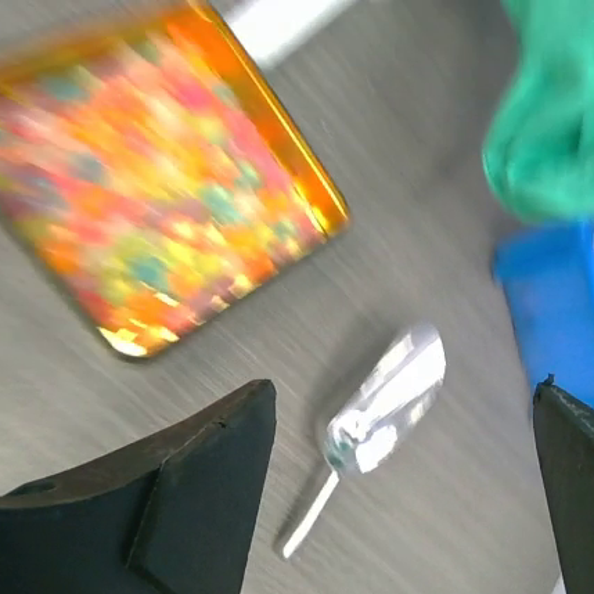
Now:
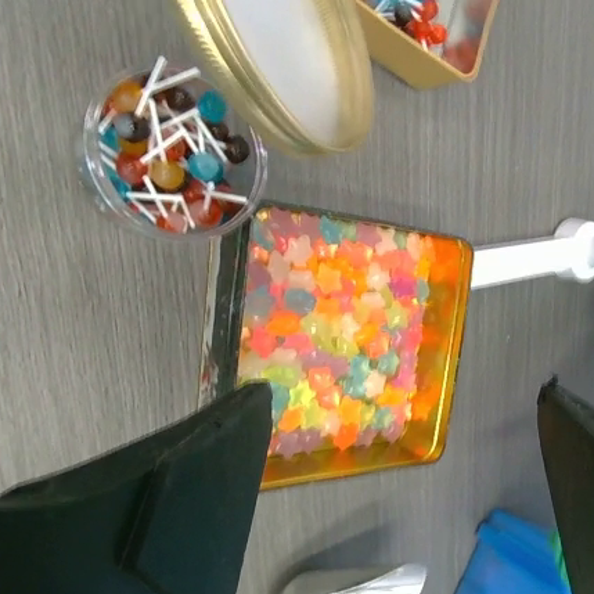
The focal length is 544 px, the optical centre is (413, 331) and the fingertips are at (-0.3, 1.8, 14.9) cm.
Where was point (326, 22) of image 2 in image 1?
out of view
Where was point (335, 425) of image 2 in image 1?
[239, 264]
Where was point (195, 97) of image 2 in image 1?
out of view
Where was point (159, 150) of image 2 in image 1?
out of view
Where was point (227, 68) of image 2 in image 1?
out of view
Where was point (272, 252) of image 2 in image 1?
[21, 147]
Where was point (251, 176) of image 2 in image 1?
out of view
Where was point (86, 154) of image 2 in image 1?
out of view
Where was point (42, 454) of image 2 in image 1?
out of view
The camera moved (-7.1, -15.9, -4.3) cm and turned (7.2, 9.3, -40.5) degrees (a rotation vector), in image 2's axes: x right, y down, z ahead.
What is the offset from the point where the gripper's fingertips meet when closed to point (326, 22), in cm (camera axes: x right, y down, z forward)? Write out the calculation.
Same point in image 1: out of view, so can't triangulate
Depth ≈ 17.2 cm
Right of the camera = (x - centre x) × depth / focal length = (326 - 413) × 17.2 / 544 = -2.8 cm
Down from the camera = (y - centre y) × depth / focal length = (22 - 331) × 17.2 / 544 = -9.8 cm
Offset = (right, down, depth) - fingertips = (-2.8, -9.8, 17.2) - (-0.3, 1.8, 14.9) = (-2.5, -11.6, 2.3) cm
Would the fingertips close on that exact spot? no
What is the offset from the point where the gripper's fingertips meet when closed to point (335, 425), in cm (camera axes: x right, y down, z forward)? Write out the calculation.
Same point in image 1: (239, 264)
Lens distortion: small
Corrected for the turn = (239, 264) rotated by (-7.2, -9.3, 40.5) degrees = (215, 195)
Shift in y = 195 - 425 = -230 px
Pixels from centre = 195 - 331 = -136 px
Depth = (focal length × move down - pixels from centre × move ahead) / shift = (544 × (-15.9) - (-136) × (-4.3)) / (-230) = (-8649.6 - 584.8) / (-230) = -9234.4 / (-230) = 40.1 cm
Right of the camera = (x - centre x) × depth / focal length = (335 - 413) × 40.1 / 544 = -5.7 cm
Down from the camera = (y - centre y) × depth / focal length = (425 - 331) × 40.1 / 544 = 6.9 cm
Offset = (right, down, depth) - fingertips = (-5.7, 6.9, 40.1) - (-0.3, 1.8, 14.9) = (-5.4, 5.1, 25.2) cm
Would the fingertips close on that exact spot? no
